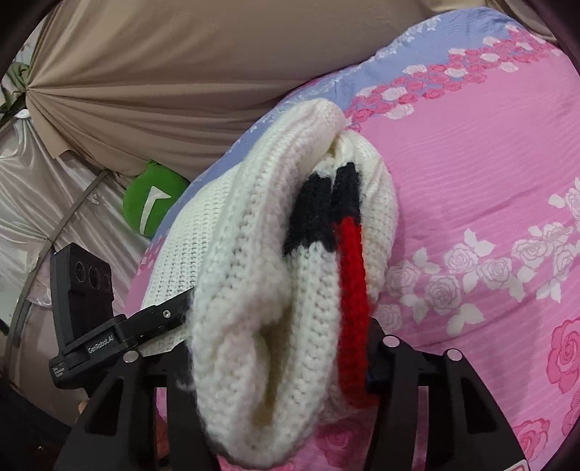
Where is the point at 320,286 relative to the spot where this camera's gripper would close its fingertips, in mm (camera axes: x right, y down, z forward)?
(9, -21, -50)

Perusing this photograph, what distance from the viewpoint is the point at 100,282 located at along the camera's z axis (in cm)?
15.4

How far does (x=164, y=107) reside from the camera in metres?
0.54

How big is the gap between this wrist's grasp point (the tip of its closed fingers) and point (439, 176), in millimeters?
143

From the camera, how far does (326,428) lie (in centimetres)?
10.2

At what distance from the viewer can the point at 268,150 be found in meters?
0.09

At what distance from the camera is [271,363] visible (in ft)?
0.25

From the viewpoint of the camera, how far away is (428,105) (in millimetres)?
182

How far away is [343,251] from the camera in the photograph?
85 millimetres

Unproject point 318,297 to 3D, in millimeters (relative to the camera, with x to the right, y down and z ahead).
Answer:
(10, 19, 78)

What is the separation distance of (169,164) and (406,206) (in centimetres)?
88.4

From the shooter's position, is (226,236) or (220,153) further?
(220,153)

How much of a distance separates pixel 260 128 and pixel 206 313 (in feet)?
1.65

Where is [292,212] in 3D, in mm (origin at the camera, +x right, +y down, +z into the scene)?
(0, -13, 94)

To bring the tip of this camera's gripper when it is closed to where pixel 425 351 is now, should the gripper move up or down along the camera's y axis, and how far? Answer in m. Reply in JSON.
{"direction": "down", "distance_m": 0.021}

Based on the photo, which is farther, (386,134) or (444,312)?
(386,134)

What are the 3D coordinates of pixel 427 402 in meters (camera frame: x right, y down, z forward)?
(0.070, 0.082, 0.078)

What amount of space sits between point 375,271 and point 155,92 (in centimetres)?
73.4

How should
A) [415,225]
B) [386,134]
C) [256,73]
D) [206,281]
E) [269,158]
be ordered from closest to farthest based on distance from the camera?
[206,281], [269,158], [415,225], [386,134], [256,73]

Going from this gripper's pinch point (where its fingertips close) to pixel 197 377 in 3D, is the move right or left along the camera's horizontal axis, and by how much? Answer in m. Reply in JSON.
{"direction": "left", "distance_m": 0.031}

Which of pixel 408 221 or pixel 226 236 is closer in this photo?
pixel 226 236

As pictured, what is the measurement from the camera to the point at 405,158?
171mm

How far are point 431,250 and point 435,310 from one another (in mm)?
38

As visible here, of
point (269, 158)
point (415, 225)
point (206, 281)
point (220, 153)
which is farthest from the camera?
point (220, 153)

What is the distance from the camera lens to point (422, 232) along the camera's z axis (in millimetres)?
132

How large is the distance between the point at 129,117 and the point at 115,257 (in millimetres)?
585

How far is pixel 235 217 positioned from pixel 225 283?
0.03 metres
